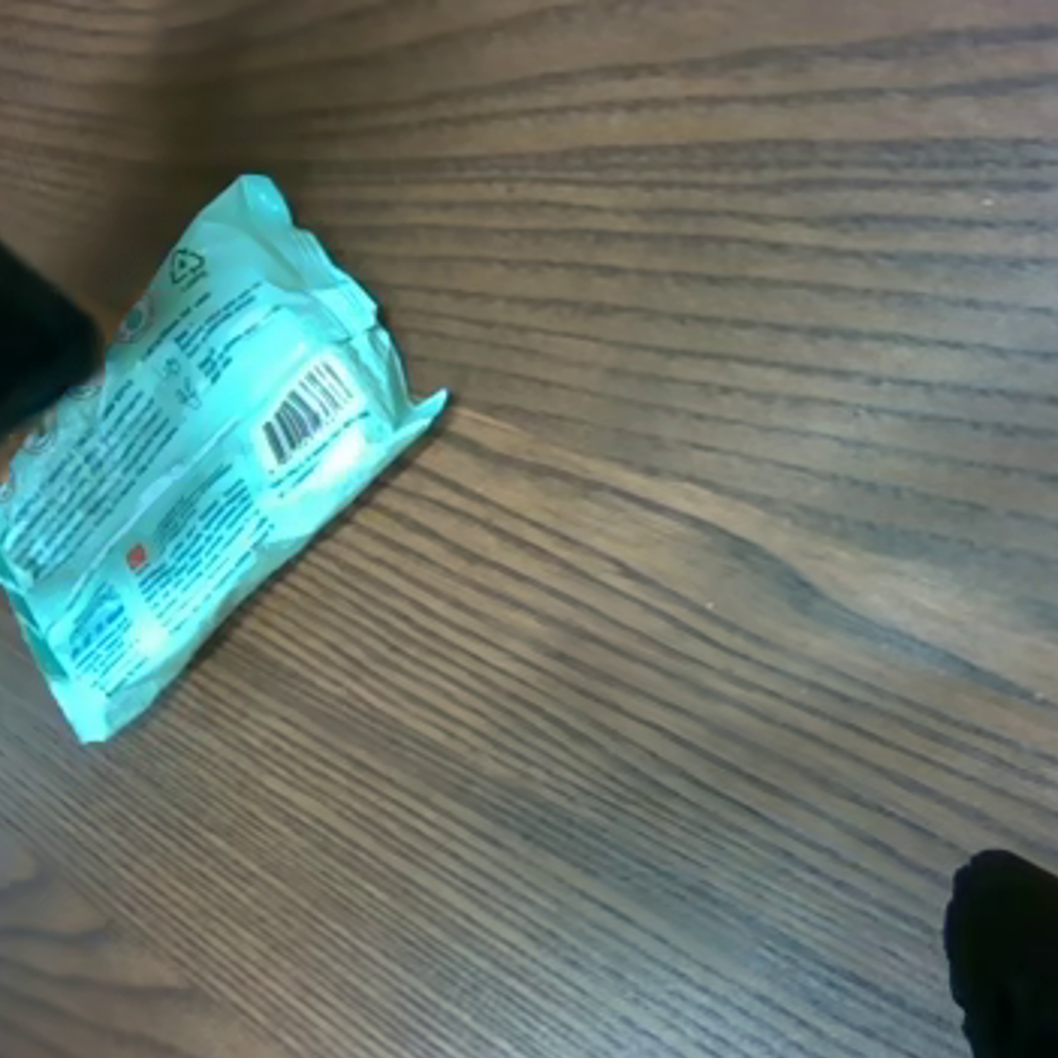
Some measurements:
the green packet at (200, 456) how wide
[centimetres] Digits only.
6.3
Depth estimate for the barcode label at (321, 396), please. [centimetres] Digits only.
21.4
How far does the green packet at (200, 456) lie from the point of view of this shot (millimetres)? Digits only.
228
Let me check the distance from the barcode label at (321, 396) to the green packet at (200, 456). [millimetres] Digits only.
36
